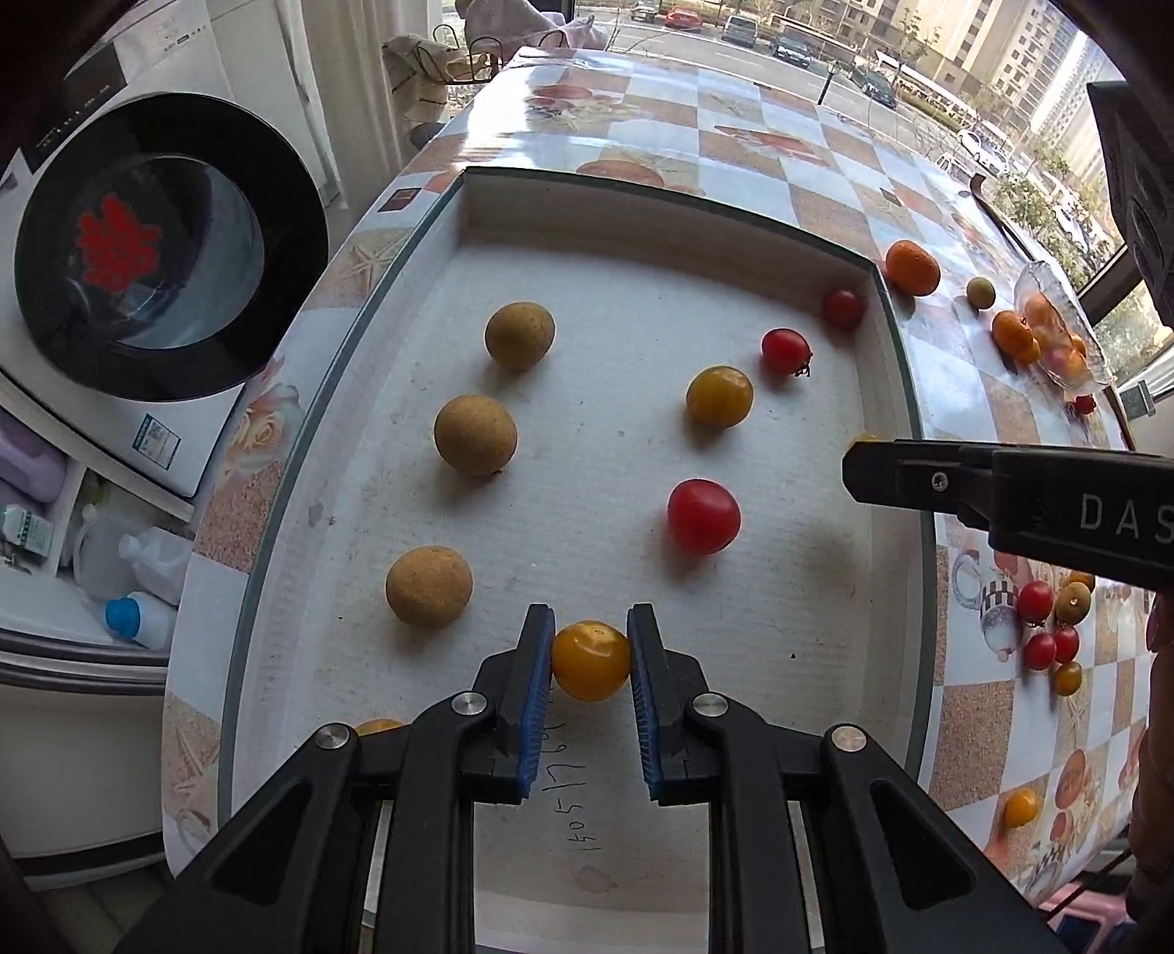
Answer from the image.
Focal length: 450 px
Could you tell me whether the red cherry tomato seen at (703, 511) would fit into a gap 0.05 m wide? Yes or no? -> yes
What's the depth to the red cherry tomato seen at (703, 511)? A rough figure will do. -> ~0.13 m
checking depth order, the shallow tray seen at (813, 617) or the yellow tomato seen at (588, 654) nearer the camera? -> the yellow tomato
